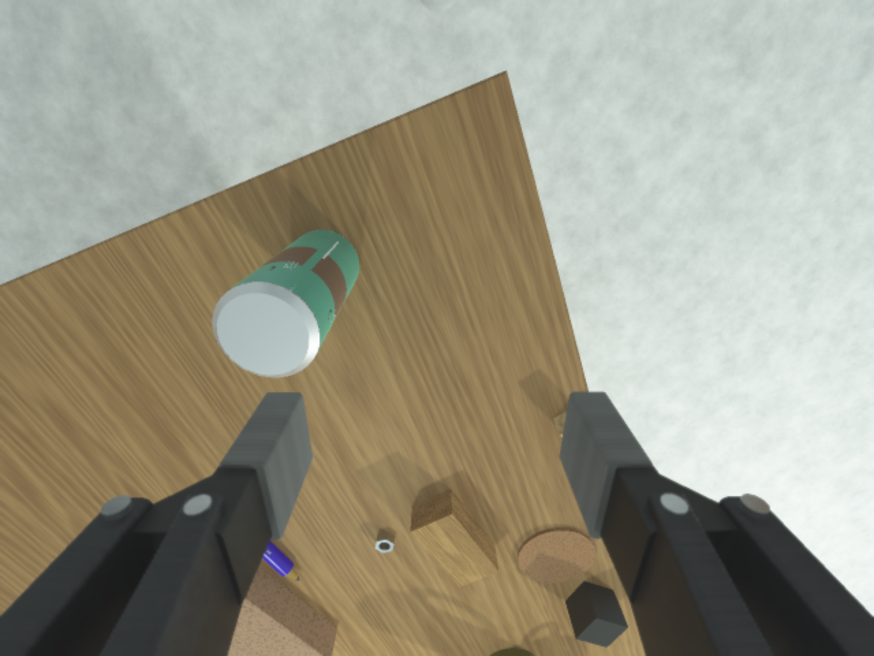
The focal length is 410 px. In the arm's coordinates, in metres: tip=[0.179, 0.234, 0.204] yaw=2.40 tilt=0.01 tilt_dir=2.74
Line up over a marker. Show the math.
Marker: at (280, 562)
Spot straight below the gripper: (433, 245)
Gap right in the image ≈ -0.170 m
Gap up in the image ≈ -0.348 m
Image right, in the arm's axes = (cos(yaw), sin(yaw)) = (cos(2.40), sin(2.40)) = (-0.737, 0.675)
Image up, in the arm's axes = (-sin(yaw), cos(yaw)) = (-0.675, -0.737)
Move = gap right × image right + gap up × image up = -0.170 × (-0.737, 0.675) + (-0.348) × (-0.675, -0.737) = (0.360, 0.142) m
New position = tip + move = (0.179, 0.234) + (0.360, 0.142) = (0.539, 0.376) m
Distance to move = √(0.360² + 0.142²) = 0.387 m
Lined up already (within 0.02 m)? 0.387 ≥ 0.02, so no
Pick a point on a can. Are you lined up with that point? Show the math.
Can: at (287, 305)
Spot straight below the gripper: (433, 245)
Gap right in the image ≈ -0.071 m
Gap up in the image ≈ 0.003 m
Image right, in the arm's axes = (cos(yaw), sin(yaw)) = (cos(2.40), sin(2.40)) = (-0.737, 0.675)
Image up, in the arm's axes = (-sin(yaw), cos(yaw)) = (-0.675, -0.737)
Move = gap right × image right + gap up × image up = -0.071 × (-0.737, 0.675) + 0.003 × (-0.675, -0.737) = (0.050, -0.050) m
New position = tip + move = (0.179, 0.234) + (0.050, -0.050) = (0.229, 0.184) m
Distance to move = √(0.050² + (-0.050)²) = 0.071 m
Lined up (within 0.02 m)? 0.071 ≥ 0.02, so no
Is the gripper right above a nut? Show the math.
Nut: at (384, 541)
Spot straight below the gripper: (433, 245)
Gap right in the image ≈ -0.054 m
Gap up in the image ≈ -0.321 m
Image right, in the arm's axes = (cos(yaw), sin(yaw)) = (cos(2.40), sin(2.40)) = (-0.737, 0.675)
Image up, in the arm's axes = (-sin(yaw), cos(yaw)) = (-0.675, -0.737)
Move = gap right × image right + gap up × image up = -0.054 × (-0.737, 0.675) + (-0.321) × (-0.675, -0.737) = (0.256, 0.200) m
New position = tip + move = (0.179, 0.234) + (0.256, 0.200) = (0.435, 0.434) m
Distance to move = √(0.256² + 0.200²) = 0.325 m
Lined up (within 0.02 m)? 0.325 ≥ 0.02, so no
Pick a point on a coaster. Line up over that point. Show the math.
Coaster: at (556, 555)
Spot straight below the gripper: (433, 245)
Gap right in the image ≈ 0.139 m
Gap up in the image ≈ -0.354 m
Image right, in the arm's axes = (cos(yaw), sin(yaw)) = (cos(2.40), sin(2.40)) = (-0.737, 0.675)
Image up, in the arm's axes = (-sin(yaw), cos(yaw)) = (-0.675, -0.737)
Move = gap right × image right + gap up × image up = 0.139 × (-0.737, 0.675) + (-0.354) × (-0.675, -0.737) = (0.137, 0.355) m
New position = tip + move = (0.179, 0.234) + (0.137, 0.355) = (0.316, 0.589) m
Distance to move = √(0.137² + 0.355²) = 0.381 m
Lined up already (within 0.02 m)? 0.381 ≥ 0.02, so no
